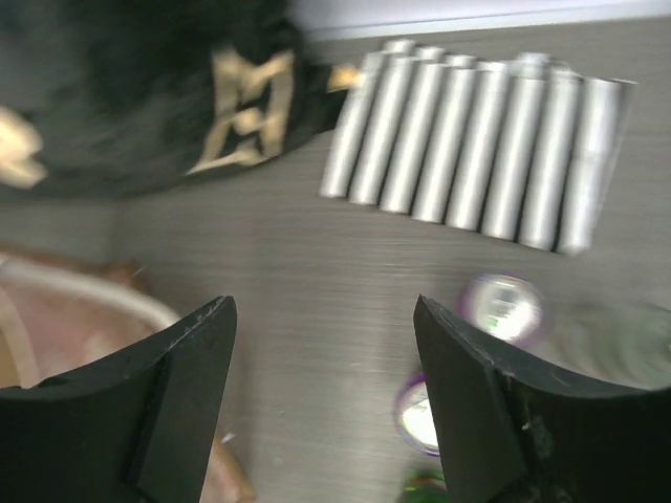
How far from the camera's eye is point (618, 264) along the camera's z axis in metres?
0.41

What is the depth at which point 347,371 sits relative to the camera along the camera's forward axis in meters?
0.46

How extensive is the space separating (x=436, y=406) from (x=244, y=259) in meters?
0.41

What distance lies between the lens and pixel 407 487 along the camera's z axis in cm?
41.3

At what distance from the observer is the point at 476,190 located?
452mm

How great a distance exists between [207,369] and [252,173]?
439mm

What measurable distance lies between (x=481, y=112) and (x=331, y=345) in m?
0.32

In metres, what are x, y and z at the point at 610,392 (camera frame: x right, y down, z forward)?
(0.044, 0.021, 0.064)

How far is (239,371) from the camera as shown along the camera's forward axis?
0.48 meters

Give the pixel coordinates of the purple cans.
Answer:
(503, 306)

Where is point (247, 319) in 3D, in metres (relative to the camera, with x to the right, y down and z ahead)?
(-0.098, 0.075, 0.493)

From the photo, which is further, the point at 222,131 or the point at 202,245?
the point at 202,245

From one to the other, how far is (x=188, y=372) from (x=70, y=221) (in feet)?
1.92

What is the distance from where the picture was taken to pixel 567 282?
16.56 inches

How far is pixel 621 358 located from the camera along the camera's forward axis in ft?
0.98

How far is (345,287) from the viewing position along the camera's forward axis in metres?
0.47

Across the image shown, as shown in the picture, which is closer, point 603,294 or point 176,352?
point 176,352

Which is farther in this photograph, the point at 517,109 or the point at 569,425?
the point at 517,109
